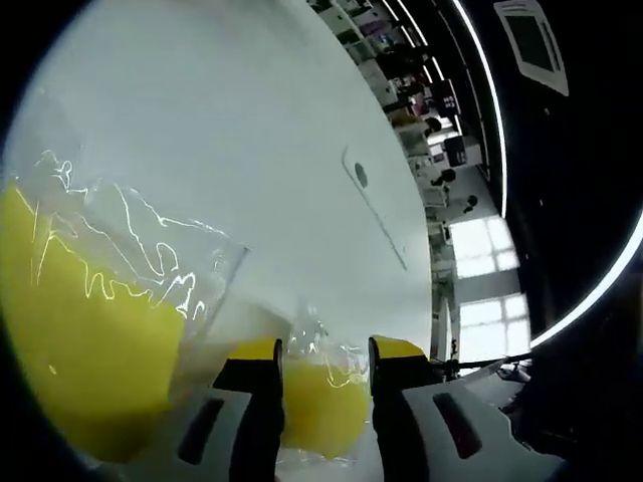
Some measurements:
**Question:** Depth of pixel (319, 206) from the viewer?
**Answer:** 20.3 cm

**Question:** Estimate how far pixel (351, 222) lies from the smooth white table near (261, 161) in the physical scene.
**Answer:** 13.6 cm

**Question:** how far away is the smooth white table near (261, 161) from the camera in this shot
**Answer:** 14.7 cm

**Question:** farther from camera: pixel (429, 196) or pixel (221, 194)?
**Answer:** Pixel (429, 196)

**Question:** Based on this photo, what's the distance between pixel (319, 206) and pixel (398, 286)?
**Answer:** 25.2 cm

**Question:** Determine the distance from pixel (283, 186) to pixel (221, 194).
**Answer:** 5.9 cm

**Question:** What depth does the camera see pixel (398, 286) at?
**Answer:** 37.5 cm

**Question:** Which is closer to where the photo was taken from, pixel (398, 100) or pixel (283, 186)?
**Answer:** Pixel (283, 186)

